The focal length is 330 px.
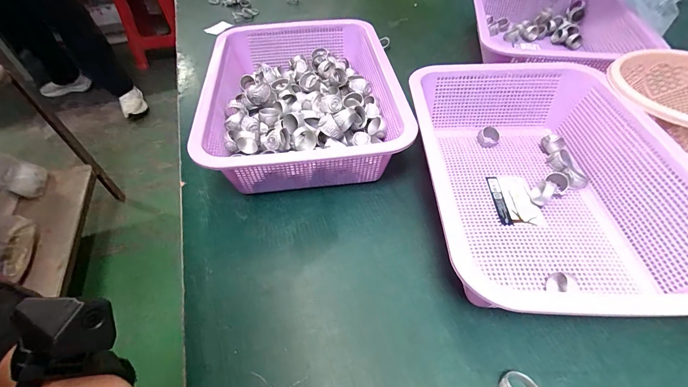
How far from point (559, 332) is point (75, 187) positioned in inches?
51.20

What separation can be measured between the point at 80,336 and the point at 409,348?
0.22m

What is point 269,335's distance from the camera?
0.27 metres

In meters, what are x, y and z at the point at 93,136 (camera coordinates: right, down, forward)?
(-1.100, -0.248, 1.421)

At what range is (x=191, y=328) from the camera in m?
0.28

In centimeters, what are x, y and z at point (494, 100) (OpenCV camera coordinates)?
(19.3, -11.9, 42.6)

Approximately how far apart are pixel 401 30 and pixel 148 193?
3.505 feet

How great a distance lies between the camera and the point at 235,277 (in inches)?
12.13

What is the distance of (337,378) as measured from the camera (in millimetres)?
250

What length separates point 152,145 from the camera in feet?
4.45

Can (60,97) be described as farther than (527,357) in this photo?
Yes

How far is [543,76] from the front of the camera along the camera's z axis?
0.41m

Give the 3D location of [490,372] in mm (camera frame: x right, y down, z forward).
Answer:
(112, 138, 254)

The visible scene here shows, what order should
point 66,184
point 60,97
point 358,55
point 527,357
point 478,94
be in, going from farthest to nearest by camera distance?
1. point 60,97
2. point 66,184
3. point 358,55
4. point 478,94
5. point 527,357

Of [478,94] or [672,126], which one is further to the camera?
[478,94]

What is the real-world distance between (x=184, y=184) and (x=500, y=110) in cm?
40.8

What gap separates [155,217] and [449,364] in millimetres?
1185

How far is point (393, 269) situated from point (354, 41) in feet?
1.18

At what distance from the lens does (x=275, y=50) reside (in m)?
0.50

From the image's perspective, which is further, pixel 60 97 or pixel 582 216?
pixel 60 97

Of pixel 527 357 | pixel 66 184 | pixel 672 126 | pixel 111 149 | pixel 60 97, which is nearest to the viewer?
pixel 527 357

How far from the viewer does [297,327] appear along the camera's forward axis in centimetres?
27.5

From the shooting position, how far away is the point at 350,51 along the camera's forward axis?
51.4cm
